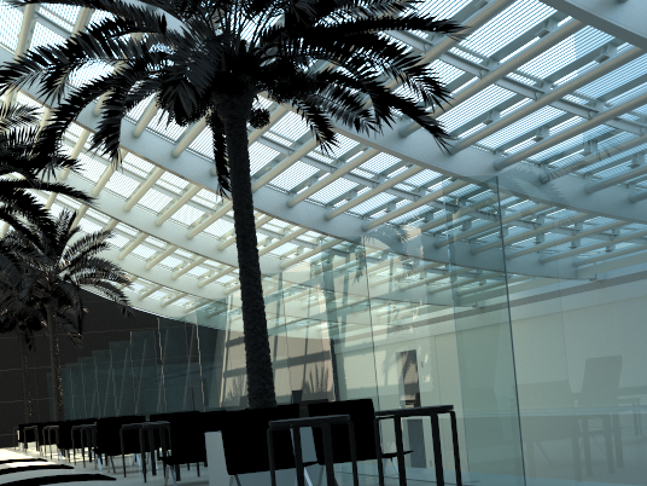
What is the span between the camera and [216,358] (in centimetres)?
1669

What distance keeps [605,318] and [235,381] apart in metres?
9.60

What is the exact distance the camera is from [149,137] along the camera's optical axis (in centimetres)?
2364

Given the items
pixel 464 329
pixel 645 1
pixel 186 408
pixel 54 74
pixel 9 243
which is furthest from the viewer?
pixel 9 243

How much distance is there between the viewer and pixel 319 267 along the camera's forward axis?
13.0m

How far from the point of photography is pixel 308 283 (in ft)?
43.7

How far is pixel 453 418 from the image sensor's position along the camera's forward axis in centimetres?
920

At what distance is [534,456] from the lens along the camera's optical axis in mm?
8580

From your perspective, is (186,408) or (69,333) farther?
(69,333)

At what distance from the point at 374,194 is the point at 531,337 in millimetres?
13791

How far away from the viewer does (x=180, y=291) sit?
36.0 metres

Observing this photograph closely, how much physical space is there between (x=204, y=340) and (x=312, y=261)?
13.5ft

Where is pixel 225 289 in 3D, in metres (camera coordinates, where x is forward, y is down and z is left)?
(36.34, 1.61, 3.40)

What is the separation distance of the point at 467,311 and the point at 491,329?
26 centimetres

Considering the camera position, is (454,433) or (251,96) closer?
(454,433)

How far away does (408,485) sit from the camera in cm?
1015

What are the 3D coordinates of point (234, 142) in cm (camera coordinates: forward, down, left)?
(1191, -110, 99)

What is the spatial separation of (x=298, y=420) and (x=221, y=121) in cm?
507

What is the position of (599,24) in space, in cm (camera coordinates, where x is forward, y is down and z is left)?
(1338, -256, -329)

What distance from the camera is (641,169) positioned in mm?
7342

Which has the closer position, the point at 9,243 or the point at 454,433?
the point at 454,433

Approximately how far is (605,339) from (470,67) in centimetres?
912

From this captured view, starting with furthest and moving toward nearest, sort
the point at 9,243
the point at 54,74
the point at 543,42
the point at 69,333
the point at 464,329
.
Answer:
the point at 69,333 → the point at 9,243 → the point at 543,42 → the point at 54,74 → the point at 464,329
